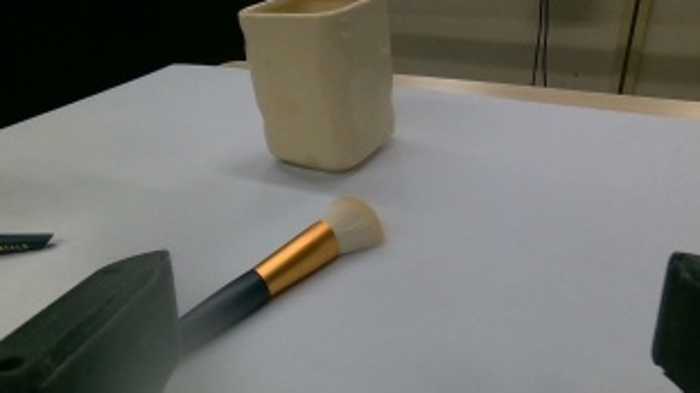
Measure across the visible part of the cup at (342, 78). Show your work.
Real size: about 9.8 cm
Opposite edges: (253, 87), (392, 73)
Apparent size = sqrt((392 - 253)^2 + (87 - 73)^2) = 140 px
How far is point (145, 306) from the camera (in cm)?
7.5
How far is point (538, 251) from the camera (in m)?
0.26
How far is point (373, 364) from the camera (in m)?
0.21
